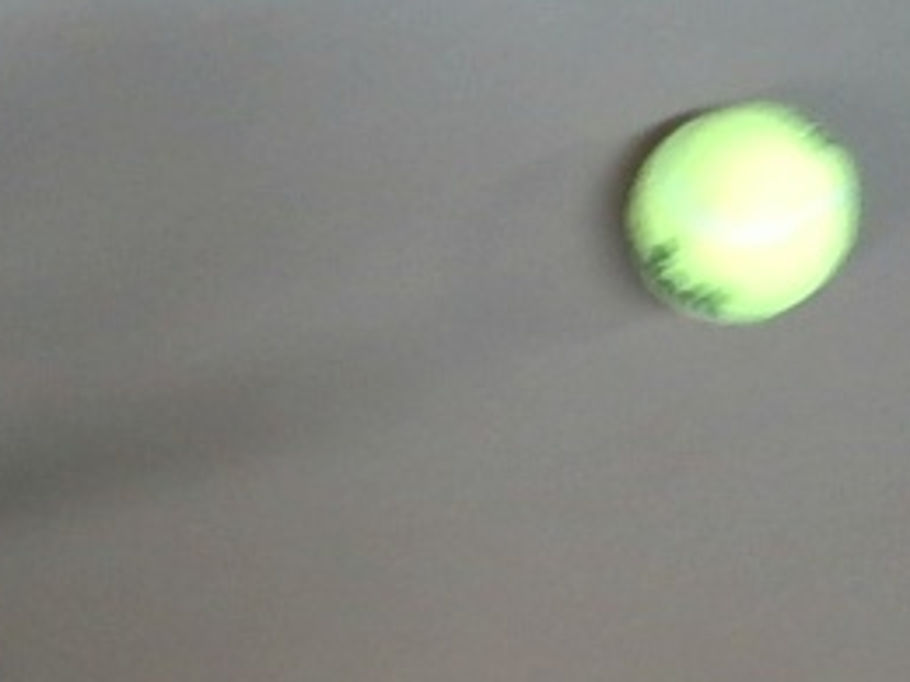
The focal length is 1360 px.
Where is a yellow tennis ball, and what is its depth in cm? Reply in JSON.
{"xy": [747, 197], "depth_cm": 41.2}
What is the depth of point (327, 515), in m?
0.503
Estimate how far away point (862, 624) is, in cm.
53.8
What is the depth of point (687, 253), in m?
0.426
